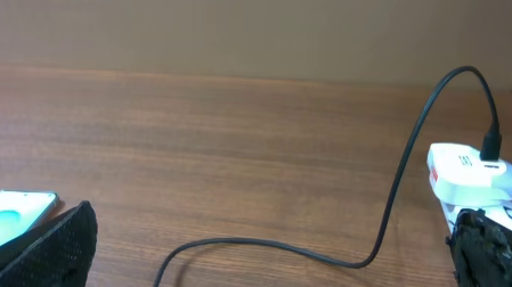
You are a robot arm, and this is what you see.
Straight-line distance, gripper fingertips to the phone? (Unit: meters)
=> 0.360 m
